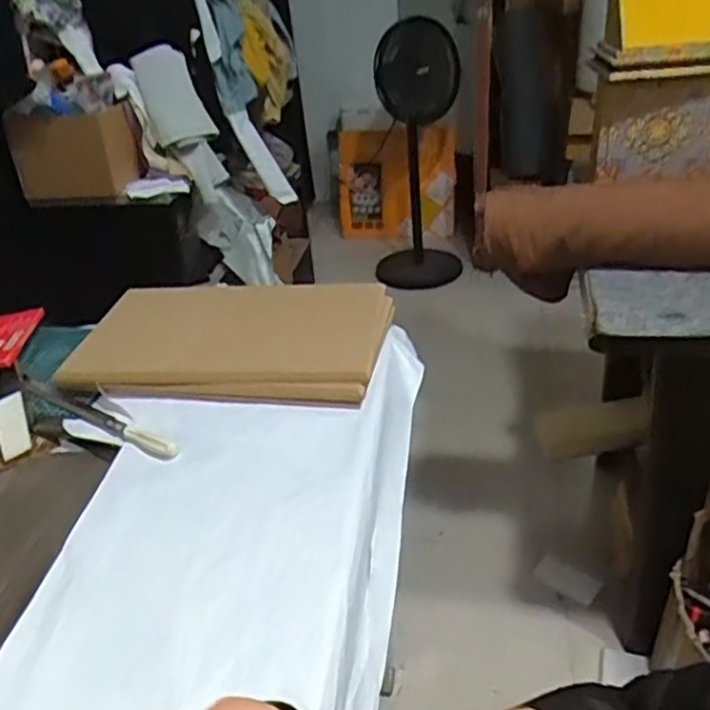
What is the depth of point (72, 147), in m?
1.333
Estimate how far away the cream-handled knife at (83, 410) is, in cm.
85.9
